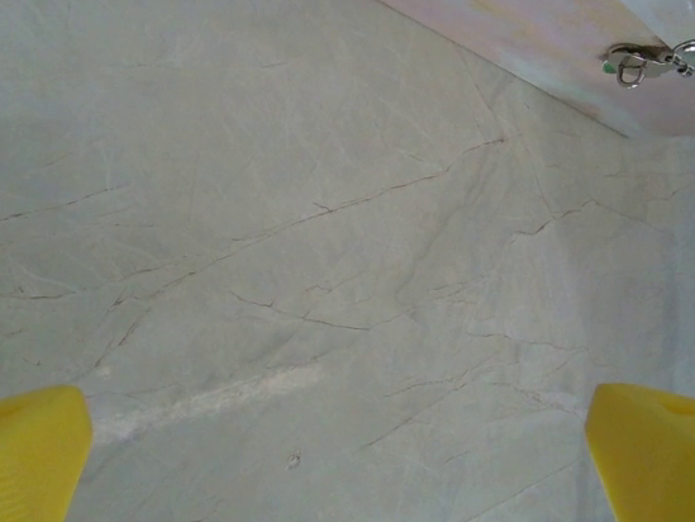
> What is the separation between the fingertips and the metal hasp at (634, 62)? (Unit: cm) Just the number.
16.1
